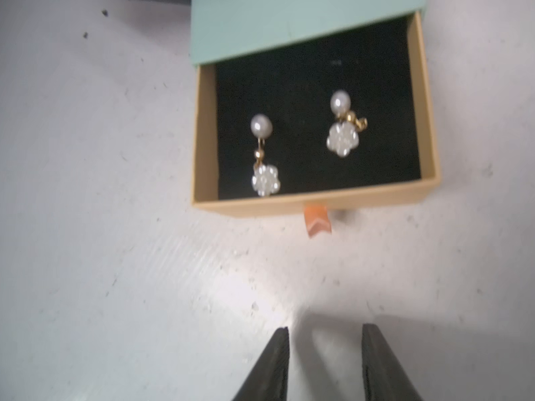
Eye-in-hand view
Along the gripper's pointing direction, the tan cardboard drawer at pixel (x=429, y=121) lies ahead of the fingertips by 0.02 m.
Measured left/right from the fingertips, the tan cardboard drawer at pixel (x=429, y=121) sits 0.04 m right.
Looking through the wrist camera, the vertical separation between the gripper's forward line and the tan cardboard drawer at pixel (x=429, y=121) is 0.08 m up.
